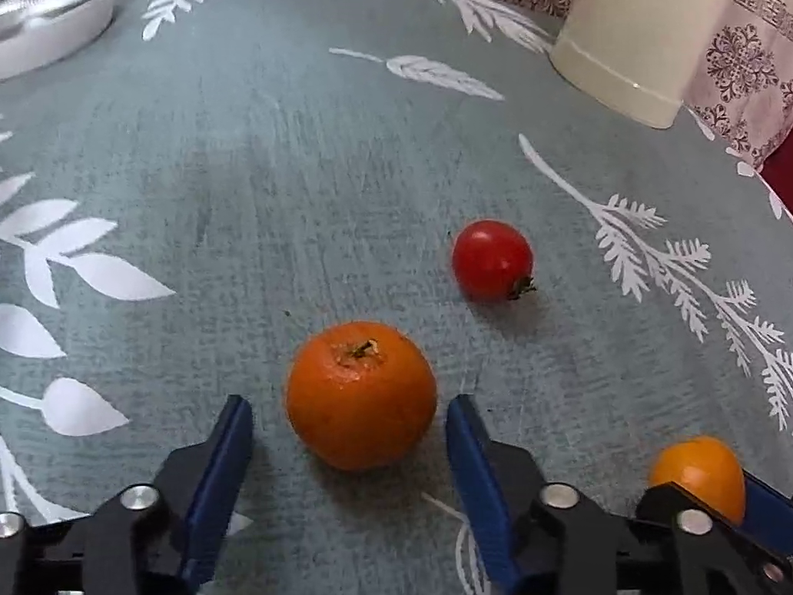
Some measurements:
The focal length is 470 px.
Operator: Sweeping a sheet leftward across the whole view, which ends up covered last: the small red tomato at (493, 258) or the orange at (360, 387)?
Robot: the orange
Operator: If x-coordinates increased from the right edge toward the left edge, would the small red tomato at (493, 258) have a lower x-coordinate than the orange at (360, 387)?
Robot: yes
Operator: In a top-to-bottom list of what's in the photo, would the small red tomato at (493, 258) be placed after the orange at (360, 387)?
Robot: no
